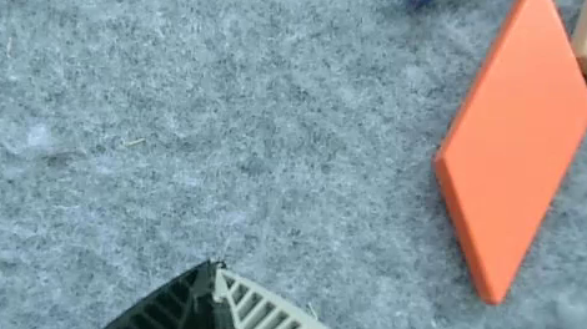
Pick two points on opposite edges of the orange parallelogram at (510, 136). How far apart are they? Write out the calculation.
Actual size ≈ 2.6 cm
Edges: (459, 111), (568, 164)
Size in pixels = sqrt((568 - 459)^2 + (164 - 111)^2) = 121 px
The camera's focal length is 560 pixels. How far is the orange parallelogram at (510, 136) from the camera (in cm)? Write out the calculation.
Depth = focal length * actual size / size in pixels = 560 * 2.6 / 121 = 12.0 cm
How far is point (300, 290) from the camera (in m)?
0.133
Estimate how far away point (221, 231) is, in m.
0.135
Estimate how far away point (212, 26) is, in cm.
13.9
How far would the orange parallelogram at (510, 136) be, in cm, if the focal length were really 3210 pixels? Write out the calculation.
Depth = focal length * actual size / size in pixels = 3210 * 2.6 / 121 = 69.0 cm
